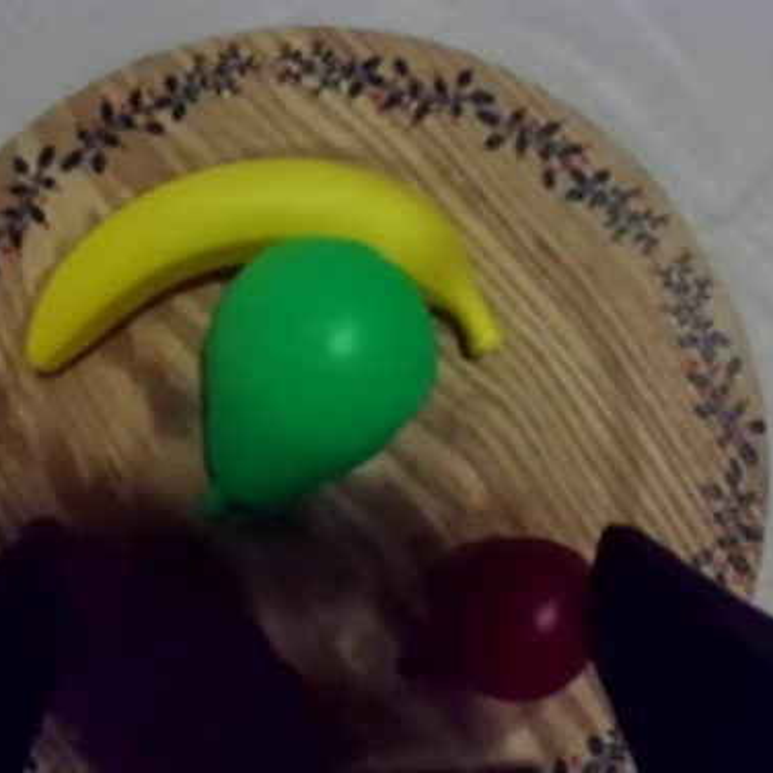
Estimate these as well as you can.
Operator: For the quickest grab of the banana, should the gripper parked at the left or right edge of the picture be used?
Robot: Left
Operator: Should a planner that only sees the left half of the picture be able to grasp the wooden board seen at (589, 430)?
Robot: No
